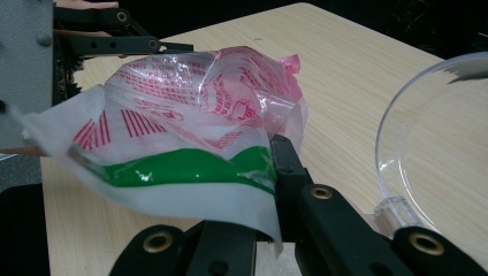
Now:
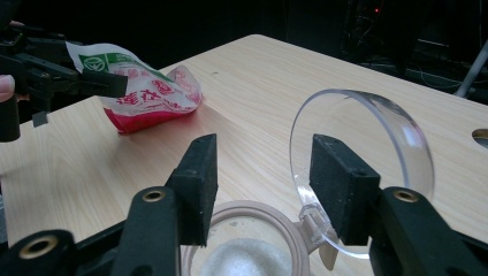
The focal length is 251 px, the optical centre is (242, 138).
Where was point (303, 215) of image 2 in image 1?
[381, 208]
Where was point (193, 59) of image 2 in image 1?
[236, 21]
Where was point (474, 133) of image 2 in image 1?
out of view
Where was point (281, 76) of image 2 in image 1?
[331, 51]
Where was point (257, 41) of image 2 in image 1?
[306, 11]
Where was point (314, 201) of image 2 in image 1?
[402, 195]
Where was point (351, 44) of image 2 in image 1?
[398, 29]
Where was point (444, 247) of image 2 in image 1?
on the gripper
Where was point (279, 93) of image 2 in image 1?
[327, 69]
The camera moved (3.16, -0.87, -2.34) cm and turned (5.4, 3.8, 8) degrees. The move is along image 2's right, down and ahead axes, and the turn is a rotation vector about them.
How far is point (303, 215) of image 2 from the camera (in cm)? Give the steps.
In image 1: (381, 208)
Lens distortion: small
Corrected for the turn = (381, 208) rotated by (-5.4, -3.8, -8) degrees = (373, 212)
Disparity in x = 373 − 303 = 70 px
Pixels from centre = 373 − 242 = 131 px
Depth = (focal length × move right − pixels from centre × move ahead) / disparity = (251 × 3.16 − 131 × (-2.34)) / 70 = (793.16 − (-306.54)) / 70 = 1099.7 / 70 = 15.7 cm
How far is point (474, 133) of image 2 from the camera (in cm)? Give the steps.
In image 1: out of view, so can't triangulate
Depth ≈ 34.0 cm
